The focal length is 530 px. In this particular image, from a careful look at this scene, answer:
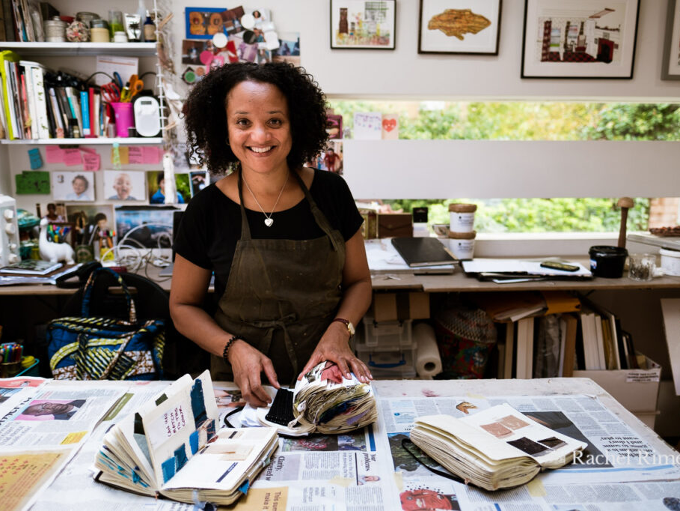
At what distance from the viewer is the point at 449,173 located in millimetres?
3122

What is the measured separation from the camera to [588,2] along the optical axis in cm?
293

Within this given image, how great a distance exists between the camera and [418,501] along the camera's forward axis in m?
1.04

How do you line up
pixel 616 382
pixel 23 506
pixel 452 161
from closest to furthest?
1. pixel 23 506
2. pixel 616 382
3. pixel 452 161

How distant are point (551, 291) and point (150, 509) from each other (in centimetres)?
221

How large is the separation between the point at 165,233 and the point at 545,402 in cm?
239

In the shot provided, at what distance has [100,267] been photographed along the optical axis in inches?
95.0

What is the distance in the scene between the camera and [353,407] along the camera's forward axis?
1.26m

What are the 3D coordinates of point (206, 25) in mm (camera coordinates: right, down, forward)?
(-734, -1266, 2935)

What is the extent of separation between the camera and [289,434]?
49.6 inches

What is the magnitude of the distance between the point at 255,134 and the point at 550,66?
2.19m

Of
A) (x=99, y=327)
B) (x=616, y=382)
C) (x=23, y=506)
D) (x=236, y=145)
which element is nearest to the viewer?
(x=23, y=506)

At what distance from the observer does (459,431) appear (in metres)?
1.17

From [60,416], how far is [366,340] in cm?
156

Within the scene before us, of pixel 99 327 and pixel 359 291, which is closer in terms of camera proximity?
pixel 359 291

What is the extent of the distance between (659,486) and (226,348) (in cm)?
111

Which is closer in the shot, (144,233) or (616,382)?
(616,382)

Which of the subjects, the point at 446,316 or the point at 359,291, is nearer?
the point at 359,291

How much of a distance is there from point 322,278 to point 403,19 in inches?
75.1

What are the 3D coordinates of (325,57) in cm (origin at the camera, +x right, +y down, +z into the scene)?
(-8, -111, 297)

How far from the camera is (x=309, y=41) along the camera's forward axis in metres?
2.96

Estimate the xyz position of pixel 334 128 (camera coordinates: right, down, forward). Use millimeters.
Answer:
(-29, -730, 3048)

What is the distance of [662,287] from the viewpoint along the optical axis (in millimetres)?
2479
